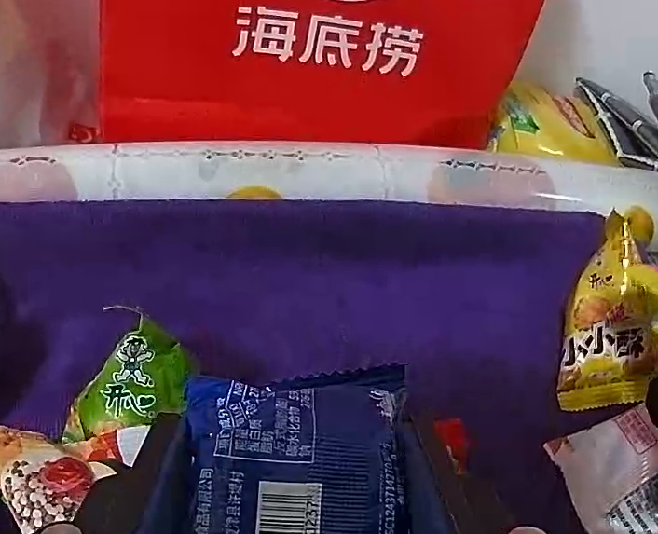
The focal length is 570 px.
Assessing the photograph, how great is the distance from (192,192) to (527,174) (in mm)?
180

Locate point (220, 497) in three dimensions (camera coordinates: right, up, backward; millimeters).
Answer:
(-20, -42, -98)

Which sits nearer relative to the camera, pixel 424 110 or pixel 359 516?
pixel 359 516

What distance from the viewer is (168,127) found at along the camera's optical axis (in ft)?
0.93

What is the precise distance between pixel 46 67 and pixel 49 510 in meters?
0.25

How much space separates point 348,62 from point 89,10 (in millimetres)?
173

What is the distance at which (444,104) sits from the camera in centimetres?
30.5

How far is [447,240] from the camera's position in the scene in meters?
0.28

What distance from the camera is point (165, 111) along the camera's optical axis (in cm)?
27.8

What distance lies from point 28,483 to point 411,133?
26.6 cm

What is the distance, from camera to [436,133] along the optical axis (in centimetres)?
31.7

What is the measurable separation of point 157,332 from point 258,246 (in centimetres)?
11.1

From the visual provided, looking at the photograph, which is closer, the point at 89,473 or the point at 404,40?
the point at 89,473

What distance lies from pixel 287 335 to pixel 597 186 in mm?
216

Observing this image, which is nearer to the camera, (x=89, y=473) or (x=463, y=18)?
(x=89, y=473)

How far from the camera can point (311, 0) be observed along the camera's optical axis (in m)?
0.26

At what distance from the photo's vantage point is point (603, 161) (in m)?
0.39

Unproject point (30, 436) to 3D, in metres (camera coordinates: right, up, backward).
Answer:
(-0.070, -0.040, -0.116)

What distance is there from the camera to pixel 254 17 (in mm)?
255

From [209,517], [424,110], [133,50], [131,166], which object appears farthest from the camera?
[424,110]

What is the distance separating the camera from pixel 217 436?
0.347 feet

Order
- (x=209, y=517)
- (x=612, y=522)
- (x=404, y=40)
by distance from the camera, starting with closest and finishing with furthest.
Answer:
(x=209, y=517) < (x=612, y=522) < (x=404, y=40)

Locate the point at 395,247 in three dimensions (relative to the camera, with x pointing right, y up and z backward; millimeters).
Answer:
(32, 9, -269)
